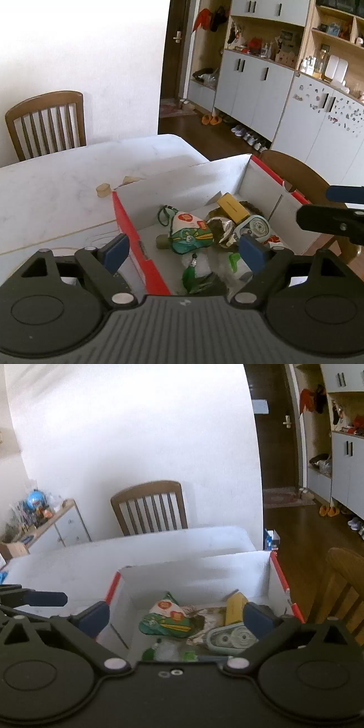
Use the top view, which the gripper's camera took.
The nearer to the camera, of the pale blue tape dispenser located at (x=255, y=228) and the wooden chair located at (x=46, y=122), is the pale blue tape dispenser.
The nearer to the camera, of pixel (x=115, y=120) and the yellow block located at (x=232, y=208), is the yellow block located at (x=232, y=208).
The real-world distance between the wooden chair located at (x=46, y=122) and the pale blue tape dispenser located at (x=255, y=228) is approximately 115.6 cm.
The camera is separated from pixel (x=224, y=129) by 253.7 cm.
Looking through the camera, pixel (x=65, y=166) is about 47.2 cm away.
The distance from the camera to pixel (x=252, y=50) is 202.7 cm.
